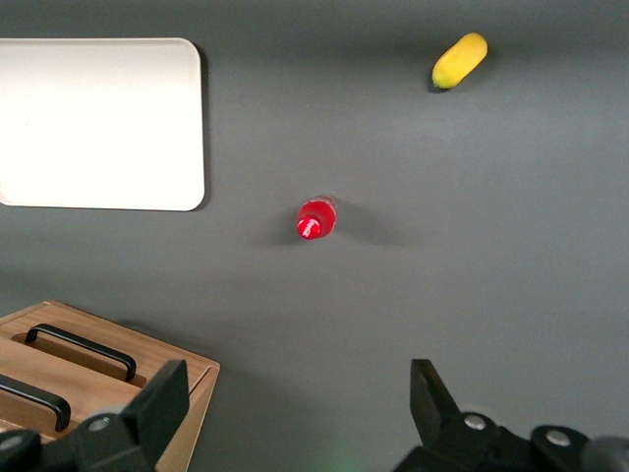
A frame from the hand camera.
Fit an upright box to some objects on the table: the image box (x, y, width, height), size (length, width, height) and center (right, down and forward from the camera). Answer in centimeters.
- red bottle: [297, 196, 40, 44], [4.5, 4.0, 18.4], [0.7, -3.2, 52.2] cm
- yellow mango: [432, 32, 55, 57], [8.1, 4.1, 4.9], [20.1, -24.6, 53.4] cm

